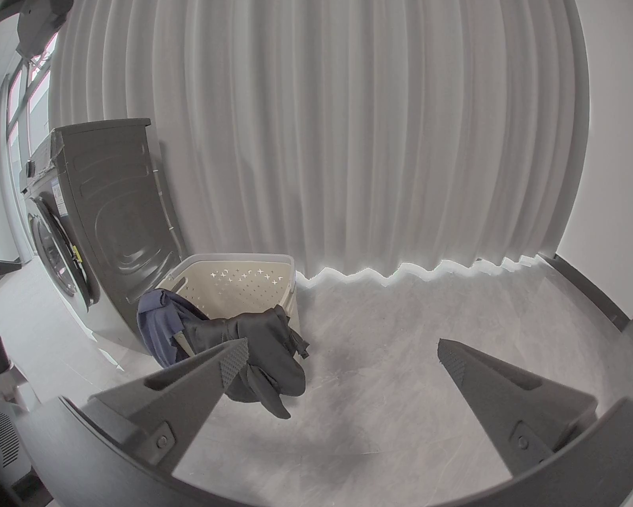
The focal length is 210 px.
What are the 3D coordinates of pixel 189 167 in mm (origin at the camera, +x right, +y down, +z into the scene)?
(-600, -388, 834)

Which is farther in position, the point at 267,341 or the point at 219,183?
the point at 219,183

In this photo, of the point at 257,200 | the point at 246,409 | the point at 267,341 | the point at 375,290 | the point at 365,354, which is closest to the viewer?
the point at 267,341

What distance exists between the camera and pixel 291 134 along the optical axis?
720 mm

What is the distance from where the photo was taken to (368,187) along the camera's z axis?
80.2 centimetres

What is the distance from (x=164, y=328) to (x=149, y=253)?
44.2 centimetres

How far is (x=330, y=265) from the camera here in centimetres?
104.4

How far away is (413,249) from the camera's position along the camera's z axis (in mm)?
960

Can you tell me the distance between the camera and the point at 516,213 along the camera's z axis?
749 mm

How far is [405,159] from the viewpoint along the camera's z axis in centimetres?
68.8

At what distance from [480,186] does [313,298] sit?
3.064 feet

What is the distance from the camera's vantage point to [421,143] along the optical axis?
0.690 m

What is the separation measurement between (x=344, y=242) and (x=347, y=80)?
67.1 cm

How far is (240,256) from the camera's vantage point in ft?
2.042

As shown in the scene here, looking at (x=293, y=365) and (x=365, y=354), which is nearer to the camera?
(x=293, y=365)

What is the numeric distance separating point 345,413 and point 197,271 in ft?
2.040

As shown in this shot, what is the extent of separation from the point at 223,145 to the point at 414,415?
1.174 metres

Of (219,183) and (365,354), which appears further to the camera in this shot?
(219,183)

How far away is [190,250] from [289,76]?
36.26 inches

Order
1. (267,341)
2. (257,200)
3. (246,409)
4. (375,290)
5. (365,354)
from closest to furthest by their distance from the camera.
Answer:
1. (267,341)
2. (246,409)
3. (365,354)
4. (257,200)
5. (375,290)

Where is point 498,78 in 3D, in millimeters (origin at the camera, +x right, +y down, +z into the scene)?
(730, -711, 467)

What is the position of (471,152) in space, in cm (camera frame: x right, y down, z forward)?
(66.8, -43.2, 68.4)

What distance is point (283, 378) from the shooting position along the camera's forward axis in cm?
42.2
